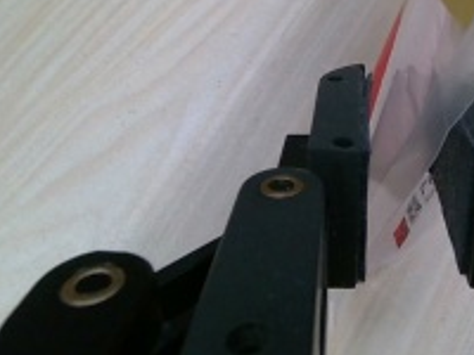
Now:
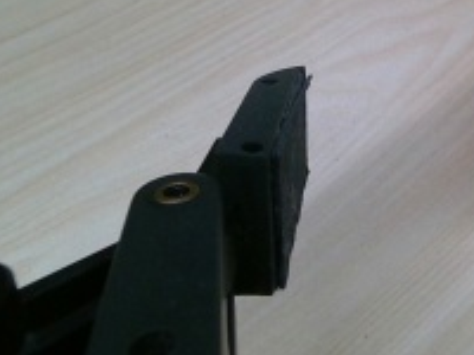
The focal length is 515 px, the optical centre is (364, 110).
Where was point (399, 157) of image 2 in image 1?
hidden
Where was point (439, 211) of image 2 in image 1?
hidden
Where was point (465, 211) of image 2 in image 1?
hidden
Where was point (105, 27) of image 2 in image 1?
out of view
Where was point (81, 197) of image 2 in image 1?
out of view
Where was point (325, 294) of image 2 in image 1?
out of view
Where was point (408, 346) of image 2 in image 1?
out of view
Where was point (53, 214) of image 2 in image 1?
out of view
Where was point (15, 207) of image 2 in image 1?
out of view
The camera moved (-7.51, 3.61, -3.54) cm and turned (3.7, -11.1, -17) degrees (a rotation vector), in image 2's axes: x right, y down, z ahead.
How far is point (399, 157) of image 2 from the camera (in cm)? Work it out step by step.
In image 1: hidden, so can't triangulate
Estimated depth ≈ 23.0 cm
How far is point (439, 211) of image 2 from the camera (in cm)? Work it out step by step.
In image 1: hidden, so can't triangulate
Estimated depth ≈ 21.8 cm
